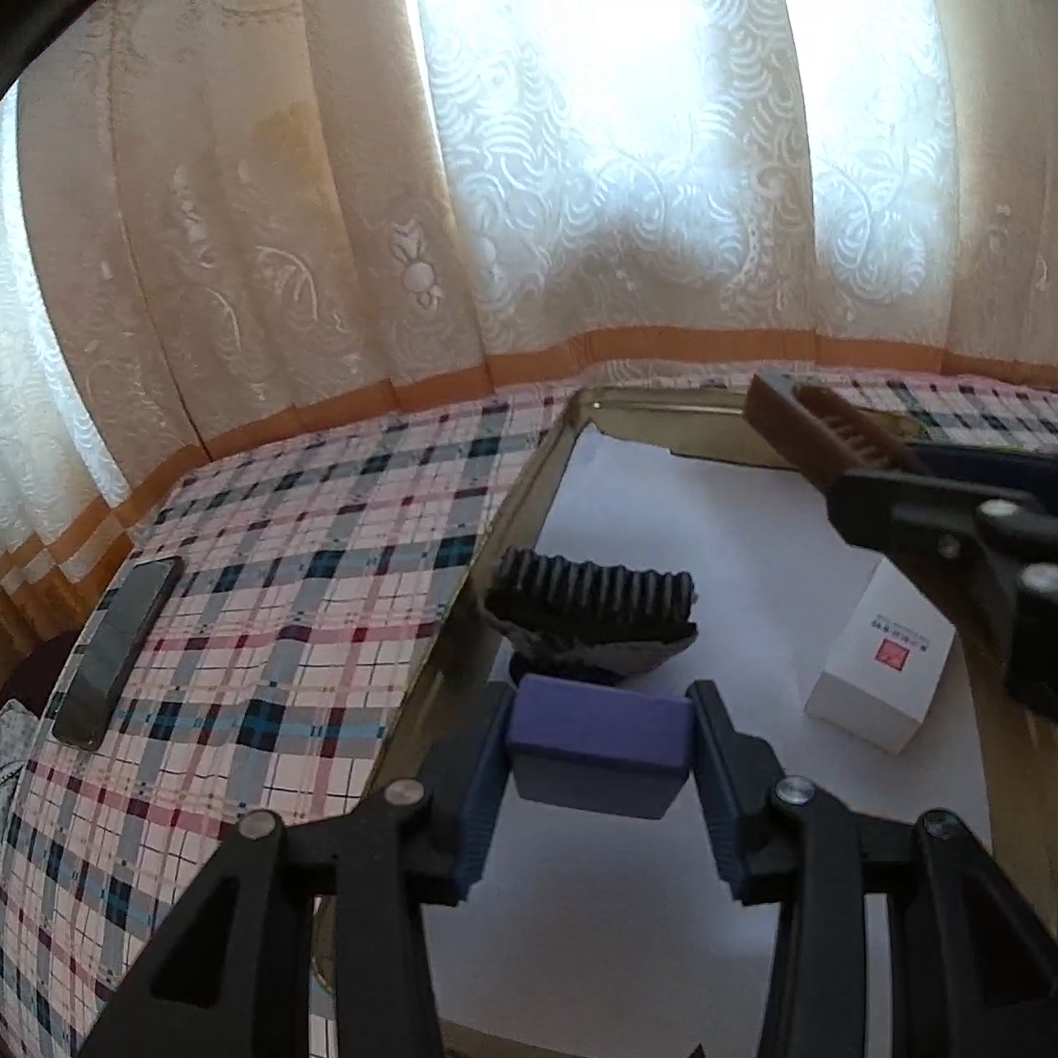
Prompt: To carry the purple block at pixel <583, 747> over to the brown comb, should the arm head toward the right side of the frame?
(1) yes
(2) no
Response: 1

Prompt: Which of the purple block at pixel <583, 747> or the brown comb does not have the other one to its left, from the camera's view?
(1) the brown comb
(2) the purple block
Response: 2

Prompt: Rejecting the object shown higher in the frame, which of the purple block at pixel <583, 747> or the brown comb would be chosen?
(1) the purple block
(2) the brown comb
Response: 1

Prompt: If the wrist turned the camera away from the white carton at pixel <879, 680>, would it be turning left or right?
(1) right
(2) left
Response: 2

